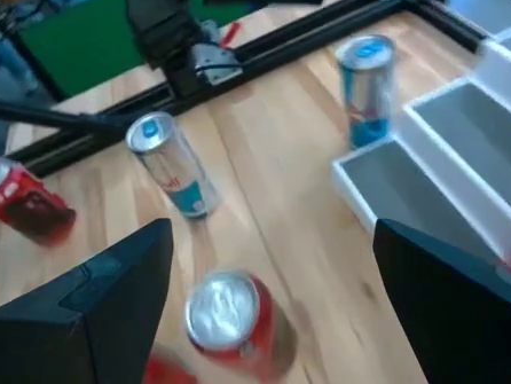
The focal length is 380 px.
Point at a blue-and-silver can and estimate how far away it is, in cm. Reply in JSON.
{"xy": [366, 55], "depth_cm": 34.6}
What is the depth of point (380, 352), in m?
0.32
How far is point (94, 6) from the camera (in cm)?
134.5
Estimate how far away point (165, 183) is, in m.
0.40
